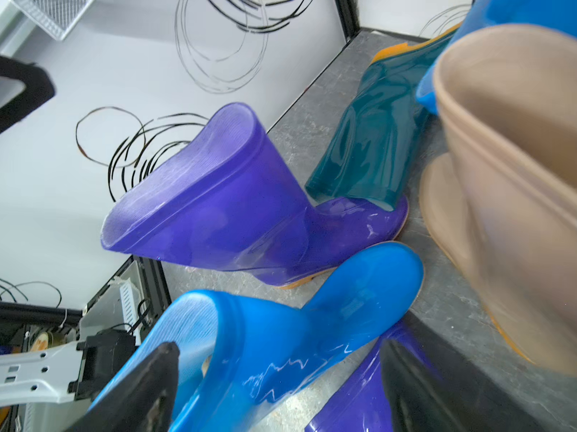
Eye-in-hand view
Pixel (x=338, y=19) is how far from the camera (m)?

Its depth is about 0.596 m.

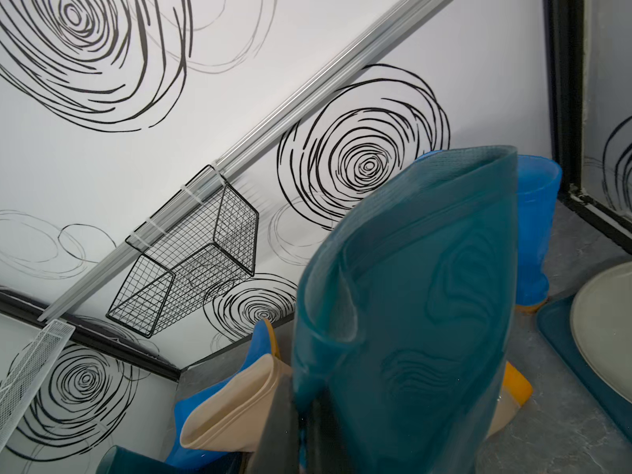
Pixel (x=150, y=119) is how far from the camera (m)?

Its depth is about 0.419 m.

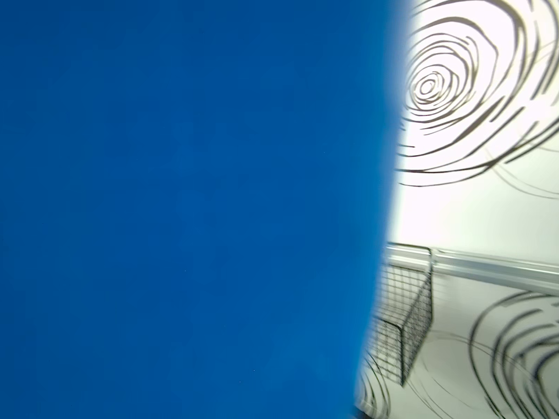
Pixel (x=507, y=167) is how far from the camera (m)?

Its depth is about 0.359 m.

